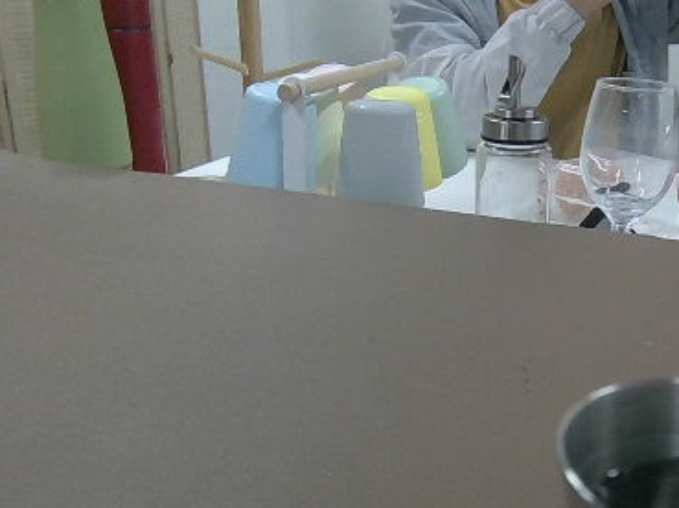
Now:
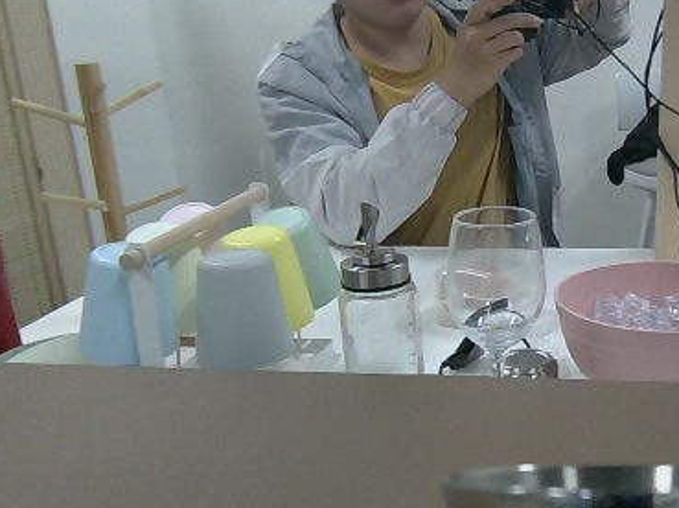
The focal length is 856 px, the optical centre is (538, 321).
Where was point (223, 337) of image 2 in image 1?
[363, 180]
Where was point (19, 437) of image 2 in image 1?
[183, 228]
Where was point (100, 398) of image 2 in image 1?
[253, 210]
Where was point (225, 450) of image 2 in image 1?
[372, 257]
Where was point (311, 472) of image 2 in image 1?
[454, 280]
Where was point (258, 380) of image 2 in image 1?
[398, 213]
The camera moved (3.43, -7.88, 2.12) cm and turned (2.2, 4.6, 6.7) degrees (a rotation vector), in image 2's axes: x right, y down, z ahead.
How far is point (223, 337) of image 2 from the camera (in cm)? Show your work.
Match in image 1: (363, 180)
Lens distortion: small
With the camera's turn undone = (363, 180) rotated by (-2.2, -4.6, -6.7) degrees = (278, 237)
Parallax in y = 237 − 337 = -100 px
Pixels from centre = 237 − 321 = -84 px
Depth = (focal length × move down − pixels from centre × move ahead) / parallax = (856 × (-7.88) − (-84) × 2.12) / (-100) = (-6745.28 − (-178.08)) / (-100) = -6567.2 / (-100) = 65.7 cm
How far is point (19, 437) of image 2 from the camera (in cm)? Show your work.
Match in image 1: (183, 228)
Lens distortion: small
With the camera's turn undone = (183, 228) rotated by (-2.2, -4.6, -6.7) degrees = (94, 306)
Parallax in y = 306 − 437 = -131 px
Pixels from centre = 306 − 321 = -15 px
Depth = (focal length × move down − pixels from centre × move ahead) / parallax = (856 × (-7.88) − (-15) × 2.12) / (-131) = (-6745.28 − (-31.8)) / (-131) = -6713.48 / (-131) = 51.2 cm
